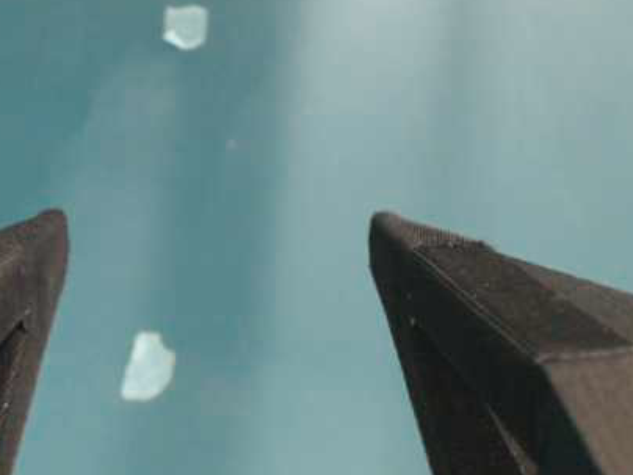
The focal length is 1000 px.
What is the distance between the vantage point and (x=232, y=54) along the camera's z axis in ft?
0.903

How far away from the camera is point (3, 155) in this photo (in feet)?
0.837

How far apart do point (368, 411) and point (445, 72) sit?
0.099 meters

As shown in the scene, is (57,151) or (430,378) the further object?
(57,151)

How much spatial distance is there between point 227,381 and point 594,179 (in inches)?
4.76

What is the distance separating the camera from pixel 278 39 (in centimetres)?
27.9

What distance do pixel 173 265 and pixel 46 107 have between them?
2.14 inches

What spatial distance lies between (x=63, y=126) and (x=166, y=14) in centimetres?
4.3

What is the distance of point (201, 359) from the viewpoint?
257 millimetres

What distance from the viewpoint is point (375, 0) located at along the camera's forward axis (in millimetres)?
289

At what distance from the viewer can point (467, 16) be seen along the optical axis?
11.60 inches

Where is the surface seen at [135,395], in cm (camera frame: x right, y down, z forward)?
(-4.6, 4.0, 25.2)

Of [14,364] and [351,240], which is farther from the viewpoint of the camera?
[351,240]

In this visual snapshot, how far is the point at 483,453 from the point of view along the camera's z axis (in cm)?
11.9

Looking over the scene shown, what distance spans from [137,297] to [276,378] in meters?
0.042

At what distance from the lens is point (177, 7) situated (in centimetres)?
27.5

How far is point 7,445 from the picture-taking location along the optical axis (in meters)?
0.131

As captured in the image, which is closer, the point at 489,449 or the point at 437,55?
the point at 489,449

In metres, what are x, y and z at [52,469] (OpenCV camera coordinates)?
(-0.065, 0.057, 0.246)

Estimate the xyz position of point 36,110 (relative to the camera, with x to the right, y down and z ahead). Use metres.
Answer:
(-0.074, -0.034, 0.260)
